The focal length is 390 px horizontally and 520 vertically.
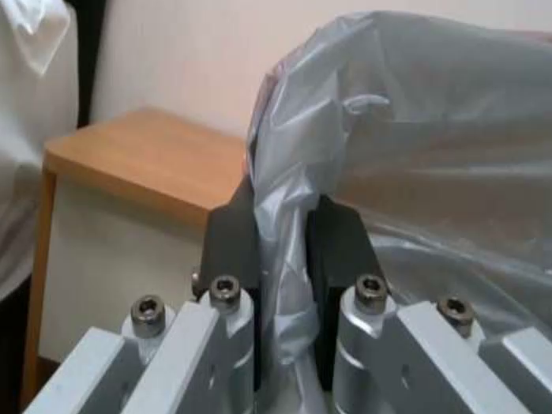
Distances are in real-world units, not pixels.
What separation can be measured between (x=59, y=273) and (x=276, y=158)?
30.0 cm

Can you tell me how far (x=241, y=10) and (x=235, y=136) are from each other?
15.2cm

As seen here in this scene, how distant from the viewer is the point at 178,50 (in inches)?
24.53

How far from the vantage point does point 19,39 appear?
362mm

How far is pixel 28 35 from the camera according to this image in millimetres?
367

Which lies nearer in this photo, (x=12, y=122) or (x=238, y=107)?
(x=12, y=122)

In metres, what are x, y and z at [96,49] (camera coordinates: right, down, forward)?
(-0.294, -0.194, 0.606)

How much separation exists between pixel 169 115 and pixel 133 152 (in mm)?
244

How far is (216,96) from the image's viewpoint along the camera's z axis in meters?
0.64

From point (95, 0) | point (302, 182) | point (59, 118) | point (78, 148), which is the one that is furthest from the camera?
point (95, 0)

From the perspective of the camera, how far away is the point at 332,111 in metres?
0.13

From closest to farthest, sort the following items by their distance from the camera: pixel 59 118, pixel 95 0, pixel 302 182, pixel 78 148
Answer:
pixel 302 182
pixel 78 148
pixel 59 118
pixel 95 0

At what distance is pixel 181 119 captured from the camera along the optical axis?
24.46 inches

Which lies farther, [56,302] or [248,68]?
[248,68]

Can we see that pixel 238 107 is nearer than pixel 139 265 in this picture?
No

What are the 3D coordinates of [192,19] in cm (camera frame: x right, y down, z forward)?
(-13.7, -22.9, 61.4)

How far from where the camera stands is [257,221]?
0.12 m

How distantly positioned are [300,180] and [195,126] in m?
0.51

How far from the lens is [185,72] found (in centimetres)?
63.1

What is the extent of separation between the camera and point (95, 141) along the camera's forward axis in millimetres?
375

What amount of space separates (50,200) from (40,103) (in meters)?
0.15

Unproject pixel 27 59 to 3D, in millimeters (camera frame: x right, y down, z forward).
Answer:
(-258, -114, 375)

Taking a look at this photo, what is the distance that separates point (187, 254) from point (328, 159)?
0.24 meters
